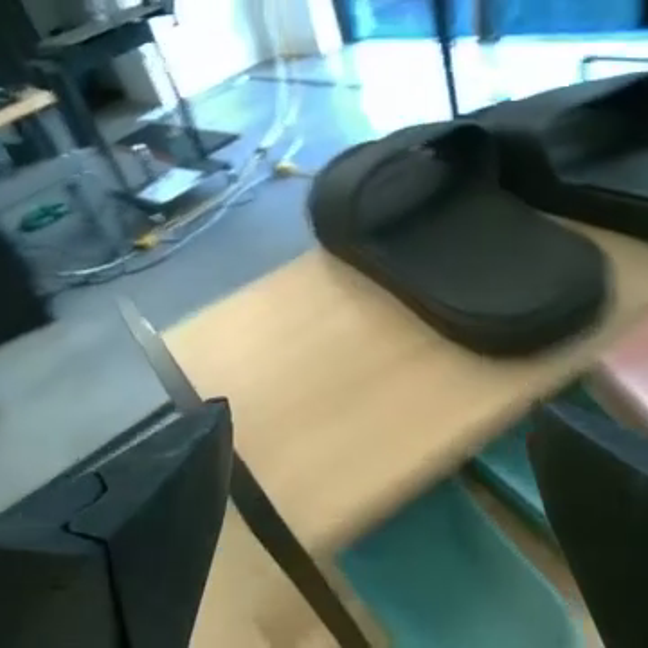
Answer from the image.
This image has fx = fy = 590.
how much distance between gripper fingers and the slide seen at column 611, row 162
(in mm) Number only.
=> 291
